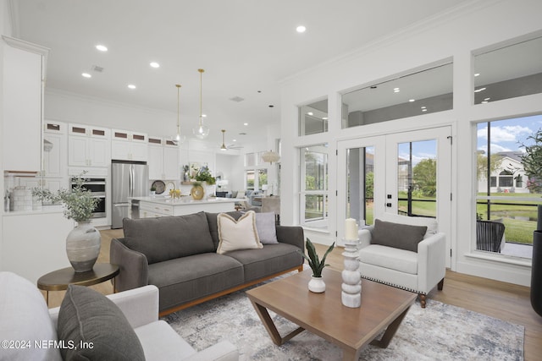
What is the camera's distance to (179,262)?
2.45 metres

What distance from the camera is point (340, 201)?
4.79 meters

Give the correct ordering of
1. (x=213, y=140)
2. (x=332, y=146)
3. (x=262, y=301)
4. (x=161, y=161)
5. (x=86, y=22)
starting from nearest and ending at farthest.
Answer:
(x=262, y=301) → (x=86, y=22) → (x=332, y=146) → (x=161, y=161) → (x=213, y=140)

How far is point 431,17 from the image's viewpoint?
3.59 m

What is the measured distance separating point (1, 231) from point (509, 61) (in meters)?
6.08

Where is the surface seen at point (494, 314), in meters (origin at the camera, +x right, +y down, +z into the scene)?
(2.00, 1.20, 2.37)

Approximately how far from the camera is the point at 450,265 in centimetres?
354

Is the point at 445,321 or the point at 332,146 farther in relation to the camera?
the point at 332,146

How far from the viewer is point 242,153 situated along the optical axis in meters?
13.1

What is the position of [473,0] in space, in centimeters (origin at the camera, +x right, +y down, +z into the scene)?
(249, -222, 326)

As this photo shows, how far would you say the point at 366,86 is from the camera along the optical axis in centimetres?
455

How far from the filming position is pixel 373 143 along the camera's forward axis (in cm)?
440

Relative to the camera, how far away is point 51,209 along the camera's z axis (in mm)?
3158

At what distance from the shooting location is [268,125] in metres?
9.74

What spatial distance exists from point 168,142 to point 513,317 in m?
8.12

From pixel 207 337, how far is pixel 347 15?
4.03 meters

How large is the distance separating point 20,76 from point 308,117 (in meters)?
4.35

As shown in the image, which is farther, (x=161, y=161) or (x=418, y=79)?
(x=161, y=161)

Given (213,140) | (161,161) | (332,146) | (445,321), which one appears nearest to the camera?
(445,321)

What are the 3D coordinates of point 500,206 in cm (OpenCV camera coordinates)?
(287, 33, 332)

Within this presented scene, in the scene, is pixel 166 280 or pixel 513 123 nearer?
pixel 166 280

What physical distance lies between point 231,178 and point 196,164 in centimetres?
321

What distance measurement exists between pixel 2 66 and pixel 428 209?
17.4 feet
